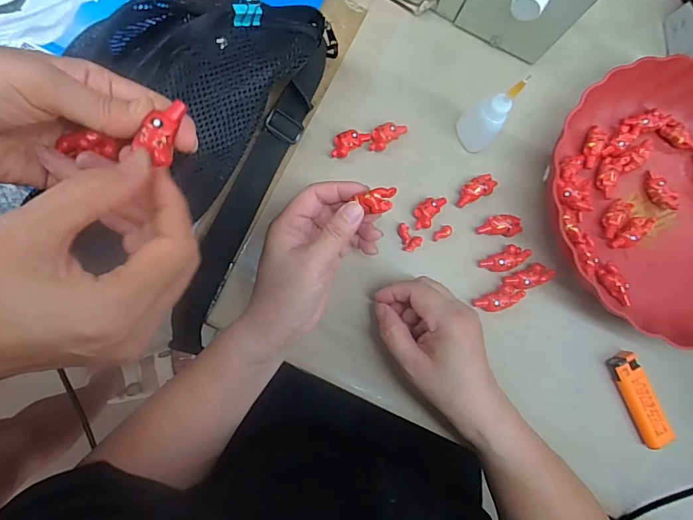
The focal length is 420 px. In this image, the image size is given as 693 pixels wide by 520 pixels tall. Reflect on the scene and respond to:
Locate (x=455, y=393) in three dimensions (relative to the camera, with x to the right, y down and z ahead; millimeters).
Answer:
(76, 94, 301)

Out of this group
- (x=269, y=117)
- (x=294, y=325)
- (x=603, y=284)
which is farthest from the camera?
(x=603, y=284)

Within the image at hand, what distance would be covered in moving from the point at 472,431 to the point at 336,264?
160 millimetres

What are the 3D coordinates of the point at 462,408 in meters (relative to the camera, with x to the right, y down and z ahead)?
(0.082, 0.105, 0.304)

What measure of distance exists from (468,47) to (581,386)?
32.3 cm

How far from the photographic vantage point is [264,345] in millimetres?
300

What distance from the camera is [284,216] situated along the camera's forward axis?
0.305 meters

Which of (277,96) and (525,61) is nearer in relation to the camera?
(277,96)

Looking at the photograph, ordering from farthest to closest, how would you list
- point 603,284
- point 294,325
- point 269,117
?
point 603,284 → point 269,117 → point 294,325

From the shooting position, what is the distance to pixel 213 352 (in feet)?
1.007

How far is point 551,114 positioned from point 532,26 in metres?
0.080

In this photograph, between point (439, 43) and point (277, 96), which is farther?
point (439, 43)

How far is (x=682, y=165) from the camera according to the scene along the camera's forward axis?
1.336 feet

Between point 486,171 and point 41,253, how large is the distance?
339 mm

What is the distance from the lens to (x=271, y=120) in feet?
1.117

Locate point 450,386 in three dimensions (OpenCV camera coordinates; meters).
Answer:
(0.073, 0.089, 0.301)

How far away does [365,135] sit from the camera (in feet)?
1.205

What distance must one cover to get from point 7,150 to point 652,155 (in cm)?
50.3

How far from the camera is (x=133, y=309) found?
16.7cm

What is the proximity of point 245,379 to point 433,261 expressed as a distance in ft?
0.594

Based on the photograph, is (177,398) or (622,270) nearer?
(177,398)

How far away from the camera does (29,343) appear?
0.521 ft

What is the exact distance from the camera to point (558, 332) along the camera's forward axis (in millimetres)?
371
